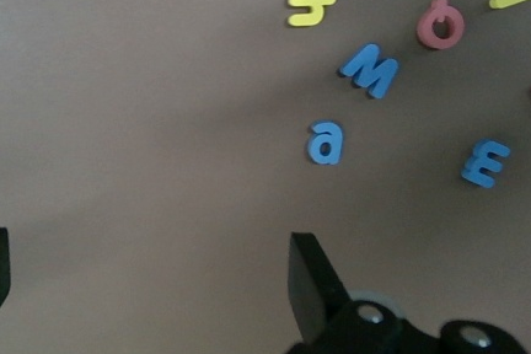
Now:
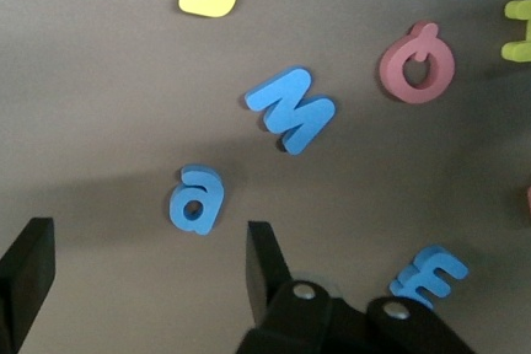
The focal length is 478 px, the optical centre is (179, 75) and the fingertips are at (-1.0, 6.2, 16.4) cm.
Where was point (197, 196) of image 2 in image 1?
[326, 139]
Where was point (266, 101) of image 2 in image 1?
[354, 69]
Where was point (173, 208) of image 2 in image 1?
[312, 150]
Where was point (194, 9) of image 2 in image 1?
[299, 23]
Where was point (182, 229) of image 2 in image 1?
[320, 163]
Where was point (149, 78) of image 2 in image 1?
[280, 71]
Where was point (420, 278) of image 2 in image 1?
[480, 161]
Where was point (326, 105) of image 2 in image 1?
[391, 62]
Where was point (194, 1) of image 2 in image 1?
[298, 18]
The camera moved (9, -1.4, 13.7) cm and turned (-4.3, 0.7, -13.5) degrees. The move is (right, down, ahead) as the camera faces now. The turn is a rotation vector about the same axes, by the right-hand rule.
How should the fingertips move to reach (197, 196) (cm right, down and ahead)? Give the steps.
Same point in image 1: (326, 139)
Lens distortion: small
Corrected for the turn = (326, 139) rotated by (4.3, -0.7, 13.5) degrees = (304, 134)
Shift in x = 304 - 197 = 107 px
Pixels from centre = 304 - 179 = 125 px
Depth = (focal length × move right - pixels from centre × move ahead) / shift = (478 × 9 - 125 × 13.7) / 107 = (4302 - 1712.5) / 107 = 2589.5 / 107 = 24.2 cm
Right of the camera = (x - centre x) × depth / focal length = (197 - 179) × 24.2 / 478 = 0.9 cm
Down from the camera = (y - centre y) × depth / focal length = (196 - 75) × 24.2 / 478 = 6.1 cm
From the fingertips = (right, down, depth) - fingertips = (0.9, 6.1, 24.2) - (-1.0, 6.2, 16.4) = (1.9, -0.1, 7.8) cm
Between the fingers? no
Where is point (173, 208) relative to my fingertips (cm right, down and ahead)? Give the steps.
Same point in image 1: (312, 150)
Lens distortion: small
Corrected for the turn = (312, 150) rotated by (4.3, -0.7, 13.5) degrees = (288, 142)
Shift in x = 288 - 173 = 115 px
Pixels from centre = 288 - 179 = 109 px
Depth = (focal length × move right - pixels from centre × move ahead) / shift = (478 × 9 - 109 × 13.7) / 115 = (4302 - 1493.3) / 115 = 2808.7 / 115 = 24.4 cm
Right of the camera = (x - centre x) × depth / focal length = (173 - 179) × 24.4 / 478 = -0.3 cm
Down from the camera = (y - centre y) × depth / focal length = (208 - 75) × 24.4 / 478 = 6.8 cm
From the fingertips = (right, down, depth) - fingertips = (-0.3, 6.8, 24.4) - (-1.0, 6.2, 16.4) = (0.7, 0.6, 8.0) cm
Between the fingers? no
